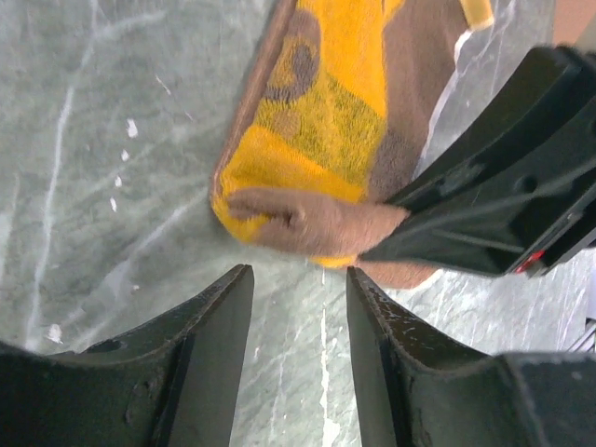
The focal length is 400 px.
which is nearer, the surface at [223, 182] or the surface at [102, 179]
The surface at [102, 179]
Depth reading at the surface at [297, 343]?
About 23.2 cm
I'd like the distance from the camera to the surface at [188, 155].
About 17.6 cm
